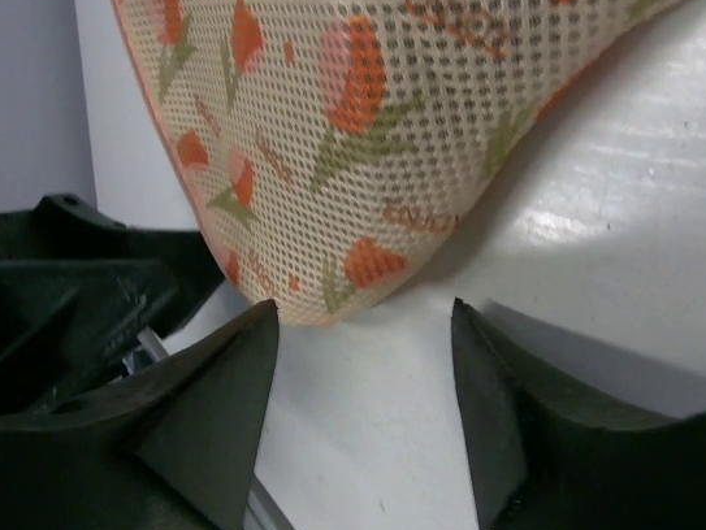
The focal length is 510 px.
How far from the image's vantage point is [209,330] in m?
0.352

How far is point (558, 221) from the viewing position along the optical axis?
0.123 meters

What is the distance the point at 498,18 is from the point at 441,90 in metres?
0.018

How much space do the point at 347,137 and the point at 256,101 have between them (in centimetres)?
4.4

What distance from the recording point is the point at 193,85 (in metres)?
0.183

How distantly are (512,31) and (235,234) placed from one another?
4.95 inches

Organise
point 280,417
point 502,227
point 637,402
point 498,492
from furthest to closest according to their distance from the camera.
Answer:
point 280,417
point 502,227
point 637,402
point 498,492

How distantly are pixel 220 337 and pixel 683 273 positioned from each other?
0.099 metres

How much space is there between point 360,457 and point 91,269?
0.130 meters

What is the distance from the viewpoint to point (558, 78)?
10.4 centimetres

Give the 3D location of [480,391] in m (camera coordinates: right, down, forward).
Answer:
(0.026, 0.026, 0.105)

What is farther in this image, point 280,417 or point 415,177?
point 280,417

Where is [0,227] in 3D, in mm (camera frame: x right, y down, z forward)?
(-170, -18, 254)

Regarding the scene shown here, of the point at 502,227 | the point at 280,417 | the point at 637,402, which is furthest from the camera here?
the point at 280,417

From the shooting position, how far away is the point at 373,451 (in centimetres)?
20.9

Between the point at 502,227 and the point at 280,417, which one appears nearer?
the point at 502,227

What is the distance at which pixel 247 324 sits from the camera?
0.125 m

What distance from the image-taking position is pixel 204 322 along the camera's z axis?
35.6 centimetres

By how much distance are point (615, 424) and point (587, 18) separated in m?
0.074

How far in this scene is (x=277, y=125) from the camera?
5.61 inches

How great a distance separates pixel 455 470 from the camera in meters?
0.171

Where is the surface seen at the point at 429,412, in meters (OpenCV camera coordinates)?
(0.027, 0.051, 0.176)
